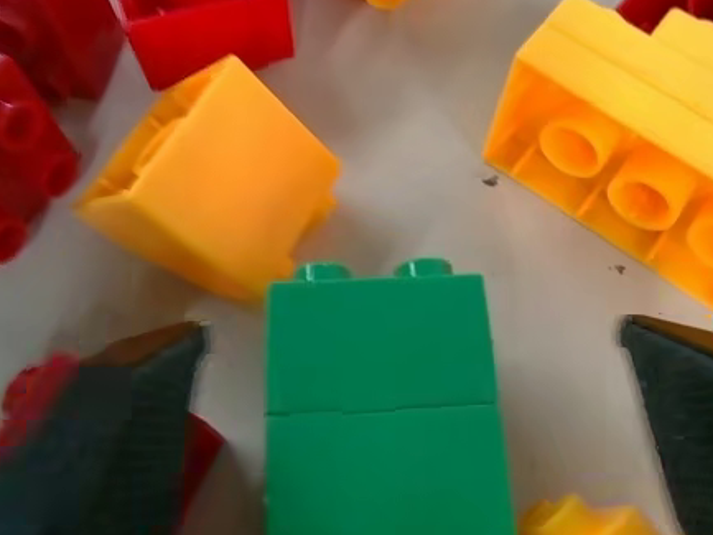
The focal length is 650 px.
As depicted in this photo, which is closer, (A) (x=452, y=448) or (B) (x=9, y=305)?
(A) (x=452, y=448)

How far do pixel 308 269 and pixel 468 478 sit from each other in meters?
0.04

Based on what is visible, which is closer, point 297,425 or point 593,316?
point 297,425

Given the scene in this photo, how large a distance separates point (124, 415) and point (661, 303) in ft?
0.32

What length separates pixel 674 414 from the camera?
84mm

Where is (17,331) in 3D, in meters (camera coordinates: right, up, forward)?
(-0.060, -0.011, 0.117)

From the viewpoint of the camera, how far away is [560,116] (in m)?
0.11

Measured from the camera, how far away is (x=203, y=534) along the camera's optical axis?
0.340ft

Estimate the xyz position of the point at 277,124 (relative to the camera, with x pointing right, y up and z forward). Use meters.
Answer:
(-0.013, 0.024, 0.110)

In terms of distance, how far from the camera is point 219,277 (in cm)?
10.9

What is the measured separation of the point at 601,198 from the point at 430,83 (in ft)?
0.14

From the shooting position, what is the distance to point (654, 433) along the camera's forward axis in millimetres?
90

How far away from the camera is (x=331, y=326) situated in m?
0.09

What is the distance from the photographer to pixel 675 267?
118 millimetres

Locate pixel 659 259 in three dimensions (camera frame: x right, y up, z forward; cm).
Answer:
(5.7, 0.2, 11.9)

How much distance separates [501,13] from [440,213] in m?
0.05

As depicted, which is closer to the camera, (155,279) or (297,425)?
(297,425)

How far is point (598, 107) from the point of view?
0.10 m

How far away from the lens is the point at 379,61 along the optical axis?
0.14m

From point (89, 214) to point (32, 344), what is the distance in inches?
1.10

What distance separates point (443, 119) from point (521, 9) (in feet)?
0.11
